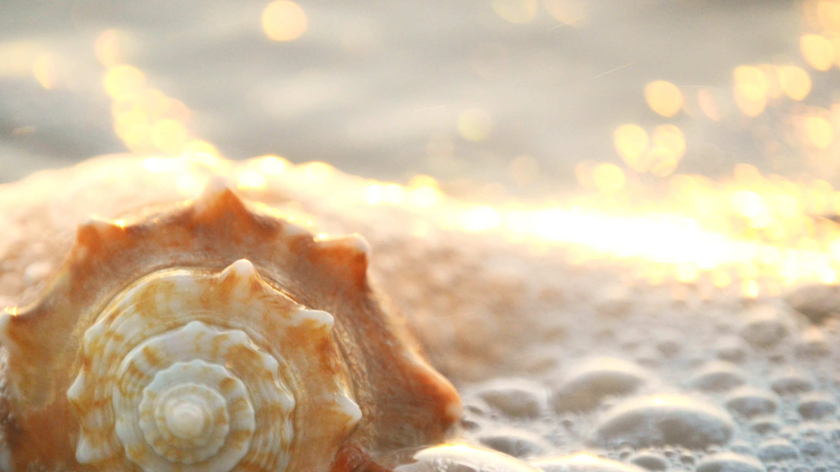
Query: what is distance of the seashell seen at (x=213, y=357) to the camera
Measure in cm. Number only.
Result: 12.3
